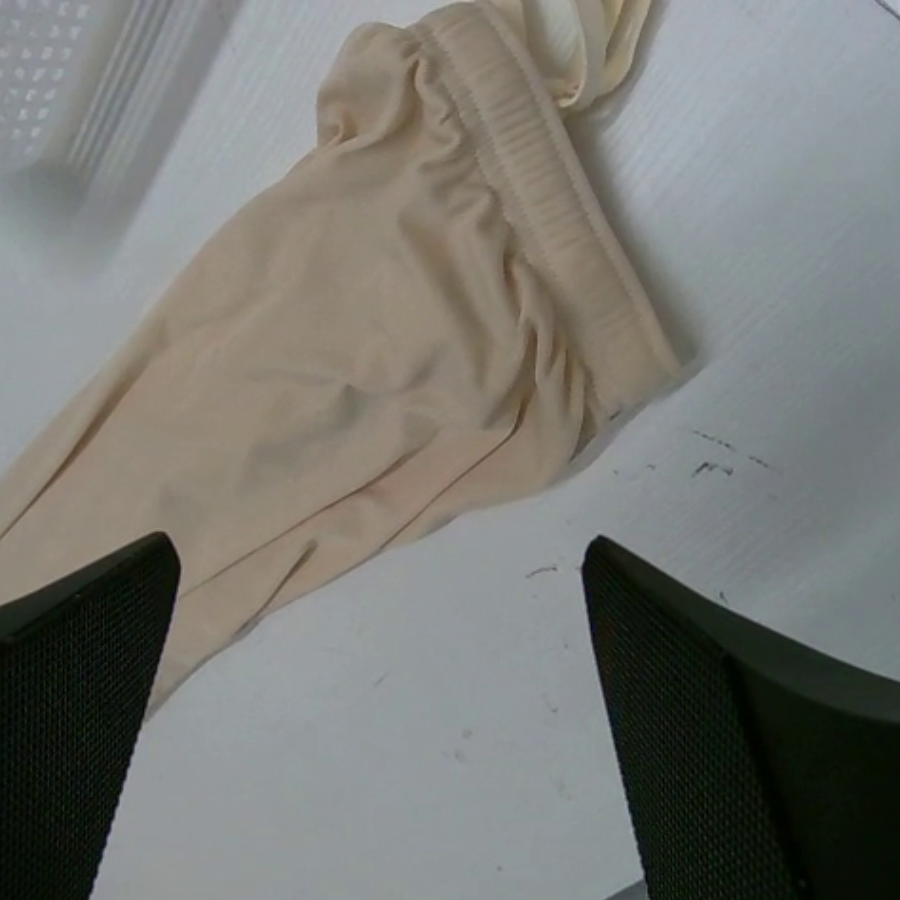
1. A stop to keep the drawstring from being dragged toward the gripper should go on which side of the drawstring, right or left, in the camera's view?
left
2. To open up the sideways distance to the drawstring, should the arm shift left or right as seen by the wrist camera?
left
